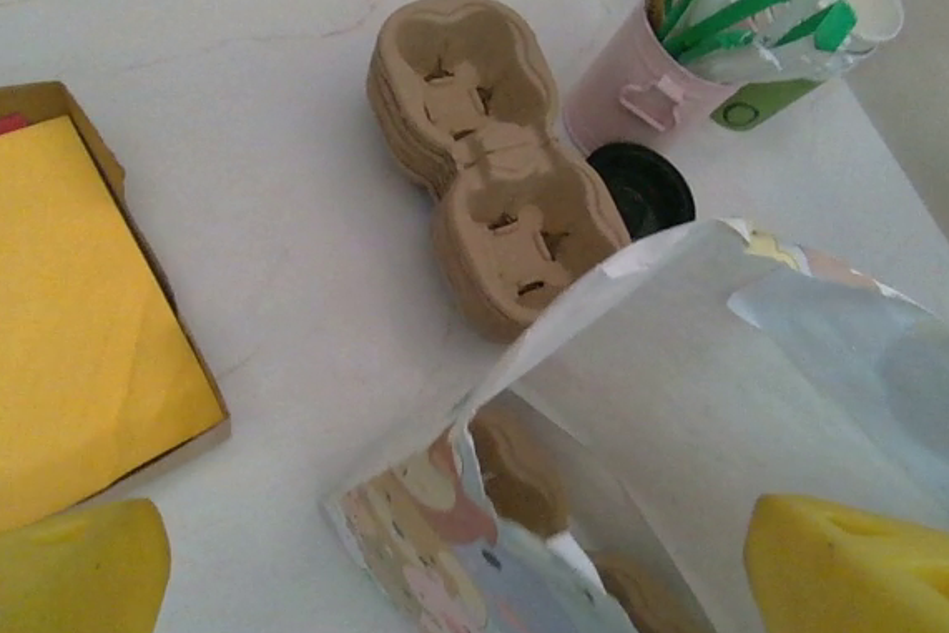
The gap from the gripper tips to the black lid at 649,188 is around 430 mm.
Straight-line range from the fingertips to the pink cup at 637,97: 405 mm.
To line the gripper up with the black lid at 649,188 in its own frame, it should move 146 mm to the right and 70 mm down.
